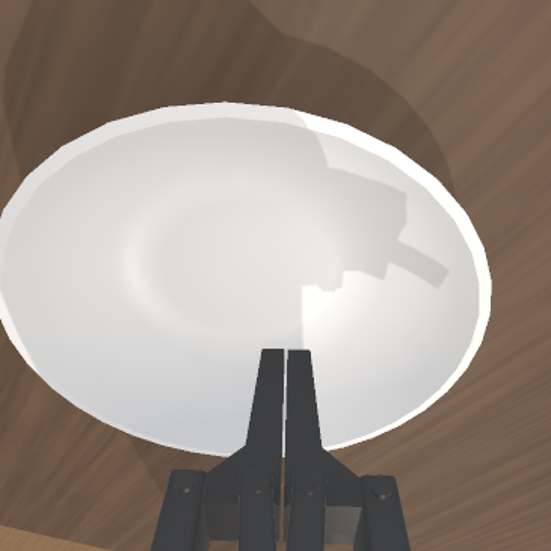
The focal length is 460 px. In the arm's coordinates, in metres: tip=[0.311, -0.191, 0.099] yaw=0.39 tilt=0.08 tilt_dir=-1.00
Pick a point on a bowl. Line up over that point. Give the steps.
Bowl: pixel (236, 270)
Where the gripper would land: (286, 285)
Gap right in the picture ≈ -0.018 m
Gap up in the picture ≈ 0.006 m
Picture right, in the arm's axes = (cos(yaw), sin(yaw)) = (cos(0.39), sin(0.39)) = (0.925, 0.380)
Picture up, in the arm's axes = (-sin(yaw), cos(yaw)) = (-0.380, 0.925)
Move = gap right · picture right + gap up · picture up = -0.018 · (0.925, 0.380) + 0.006 · (-0.380, 0.925) = (-0.019, -0.001) m
Target = tip + move = (0.311, -0.191) + (-0.019, -0.001) = (0.292, -0.192) m
Distance to move = √((-0.019)² + (-0.001)²) = 0.019 m
Lined up to begin with (within 0.02 m)? 0.019 < 0.02, so yes
